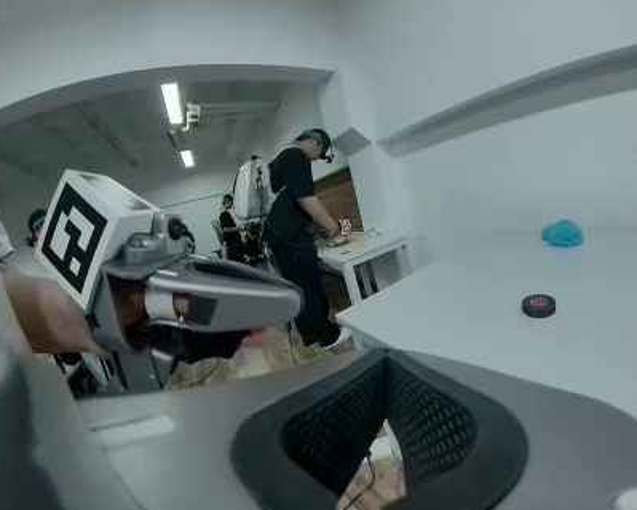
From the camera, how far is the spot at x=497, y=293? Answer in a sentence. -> The spot at x=497, y=293 lies at roughly 50.5 centimeters from the camera.
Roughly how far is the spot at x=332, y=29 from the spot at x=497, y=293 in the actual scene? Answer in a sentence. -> The distance of the spot at x=332, y=29 from the spot at x=497, y=293 is about 224.1 centimeters.
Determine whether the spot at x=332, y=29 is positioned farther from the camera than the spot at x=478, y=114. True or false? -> True
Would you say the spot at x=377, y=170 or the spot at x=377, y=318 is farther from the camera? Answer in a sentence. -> From the camera's viewpoint, the farther of the spot at x=377, y=170 and the spot at x=377, y=318 is the spot at x=377, y=170.
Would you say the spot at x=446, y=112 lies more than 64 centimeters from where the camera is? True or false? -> True
